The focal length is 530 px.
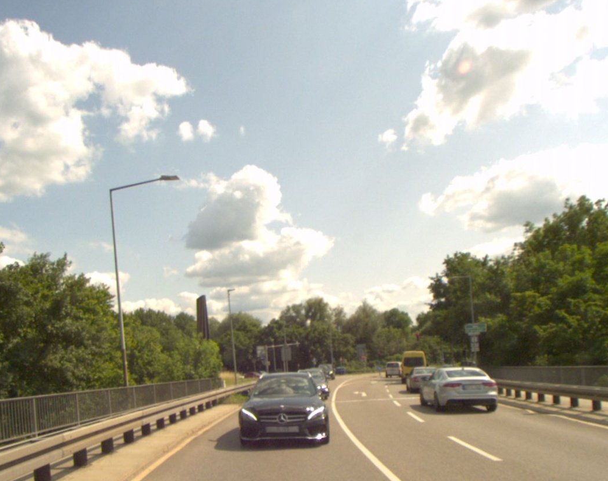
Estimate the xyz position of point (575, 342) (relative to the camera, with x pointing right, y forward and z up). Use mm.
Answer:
(15923, 32683, -6220)

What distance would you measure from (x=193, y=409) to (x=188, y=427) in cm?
121

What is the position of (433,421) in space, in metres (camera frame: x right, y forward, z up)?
(3.67, 14.79, -5.13)

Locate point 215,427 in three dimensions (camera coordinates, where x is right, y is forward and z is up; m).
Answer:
(-2.55, 14.20, -5.22)

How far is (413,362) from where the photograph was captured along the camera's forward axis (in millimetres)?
42302

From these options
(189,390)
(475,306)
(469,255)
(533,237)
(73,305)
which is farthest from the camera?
(533,237)

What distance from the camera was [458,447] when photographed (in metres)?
10.1

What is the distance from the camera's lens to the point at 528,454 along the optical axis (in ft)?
30.8

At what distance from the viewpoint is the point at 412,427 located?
13.5 m

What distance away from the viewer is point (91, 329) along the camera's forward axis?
68.7 ft

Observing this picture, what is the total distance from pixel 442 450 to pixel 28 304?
1460 centimetres

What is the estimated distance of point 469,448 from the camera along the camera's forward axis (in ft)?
32.8

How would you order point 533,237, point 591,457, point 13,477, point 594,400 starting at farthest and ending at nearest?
point 533,237 > point 594,400 > point 591,457 > point 13,477

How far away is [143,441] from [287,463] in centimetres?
410

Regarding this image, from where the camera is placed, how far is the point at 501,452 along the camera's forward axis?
377 inches

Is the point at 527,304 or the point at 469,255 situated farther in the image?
the point at 469,255

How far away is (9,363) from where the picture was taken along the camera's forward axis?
17.0m

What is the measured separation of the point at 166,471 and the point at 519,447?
6.70m

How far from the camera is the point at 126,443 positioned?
9776 millimetres

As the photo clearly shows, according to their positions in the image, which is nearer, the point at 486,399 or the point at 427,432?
the point at 427,432

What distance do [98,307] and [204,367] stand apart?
1009 cm

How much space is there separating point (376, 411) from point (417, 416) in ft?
7.01

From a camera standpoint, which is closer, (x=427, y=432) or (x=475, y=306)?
(x=427, y=432)
